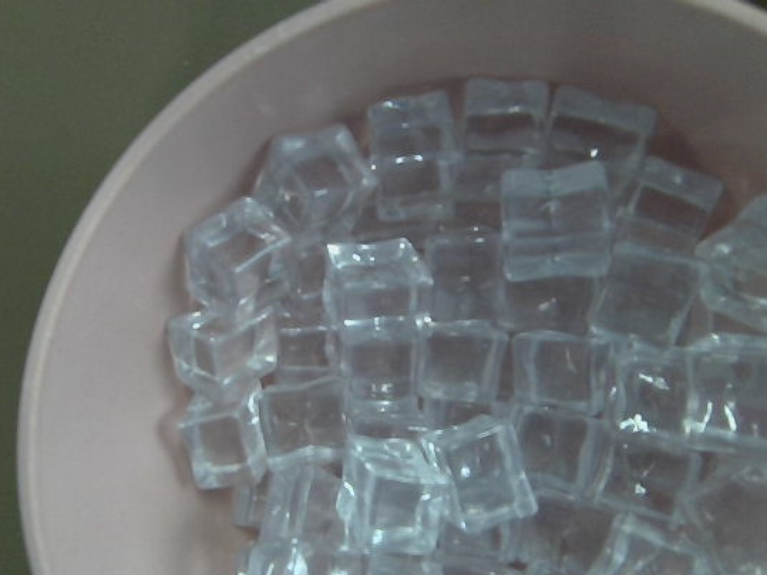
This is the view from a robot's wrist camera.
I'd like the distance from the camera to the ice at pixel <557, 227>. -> approx. 16.0 centimetres
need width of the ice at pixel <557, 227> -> approx. 2.5 centimetres
